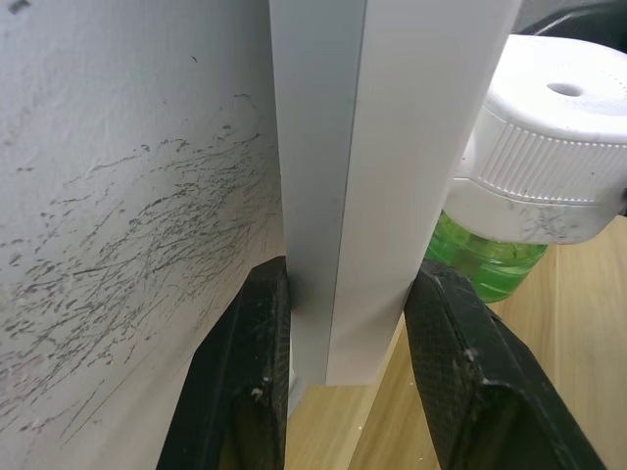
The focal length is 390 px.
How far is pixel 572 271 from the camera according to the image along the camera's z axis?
433 mm

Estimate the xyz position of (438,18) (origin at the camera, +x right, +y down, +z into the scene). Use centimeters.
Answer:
(1.6, -2.7, 4.9)

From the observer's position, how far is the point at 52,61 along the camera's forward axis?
0.052m

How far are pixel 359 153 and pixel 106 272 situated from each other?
5.4 cm

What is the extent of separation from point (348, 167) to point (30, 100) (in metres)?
0.046

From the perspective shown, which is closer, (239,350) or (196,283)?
(239,350)

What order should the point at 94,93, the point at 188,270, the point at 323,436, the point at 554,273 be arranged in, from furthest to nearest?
1. the point at 554,273
2. the point at 323,436
3. the point at 188,270
4. the point at 94,93

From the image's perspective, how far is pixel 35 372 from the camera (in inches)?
2.83

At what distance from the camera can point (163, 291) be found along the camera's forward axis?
93mm

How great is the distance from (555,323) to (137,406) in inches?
15.90

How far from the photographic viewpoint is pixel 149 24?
0.205 ft

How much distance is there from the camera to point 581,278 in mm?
425

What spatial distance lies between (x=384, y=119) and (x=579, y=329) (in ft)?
1.384

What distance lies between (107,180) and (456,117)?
2.33 inches

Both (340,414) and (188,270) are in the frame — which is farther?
(340,414)

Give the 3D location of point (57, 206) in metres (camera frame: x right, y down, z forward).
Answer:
(-0.041, -0.004, 0.062)

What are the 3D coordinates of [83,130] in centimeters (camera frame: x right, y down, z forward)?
(-3.6, -1.6, 6.1)

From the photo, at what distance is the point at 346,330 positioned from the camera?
0.309 ft

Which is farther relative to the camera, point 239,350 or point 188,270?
point 188,270

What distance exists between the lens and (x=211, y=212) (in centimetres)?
9.5

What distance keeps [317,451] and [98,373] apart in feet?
0.822

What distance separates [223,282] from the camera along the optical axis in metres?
0.113

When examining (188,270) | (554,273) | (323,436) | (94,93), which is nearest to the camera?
(94,93)
